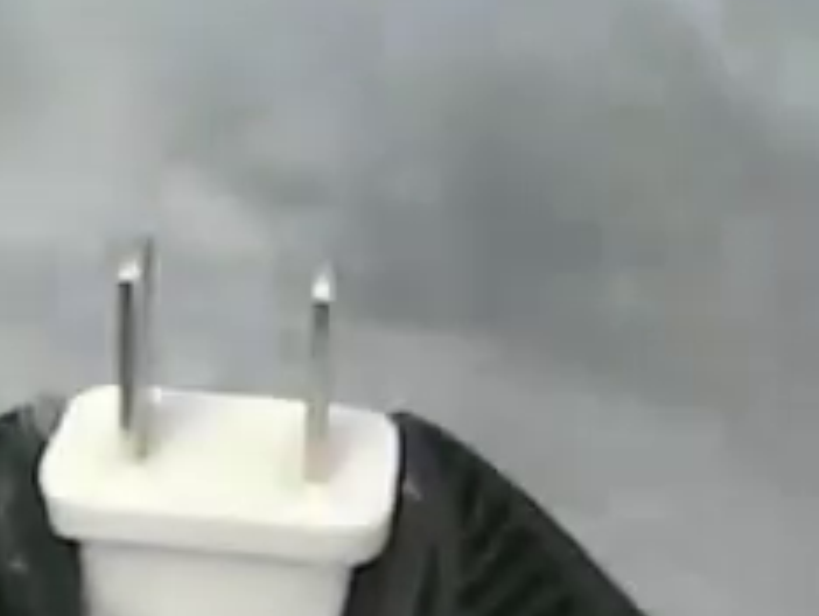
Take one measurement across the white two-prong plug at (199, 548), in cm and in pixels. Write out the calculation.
Physical size ~ 2.4 cm
Opposite edges: (43, 484), (341, 606)
Size in the image = sqrt((341 - 43)**2 + (606 - 484)**2) = 322 px
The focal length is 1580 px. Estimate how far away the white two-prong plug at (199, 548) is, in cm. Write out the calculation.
Depth = focal length * physical size / size in the image = 1580 * 2.4 / 322 = 11.8 cm
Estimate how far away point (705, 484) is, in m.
0.171
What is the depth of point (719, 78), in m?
0.154
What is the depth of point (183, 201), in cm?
15.6
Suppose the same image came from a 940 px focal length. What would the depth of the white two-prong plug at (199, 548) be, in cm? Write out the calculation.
Depth = focal length * physical size / size in the image = 940 * 2.4 / 322 = 7.0 cm
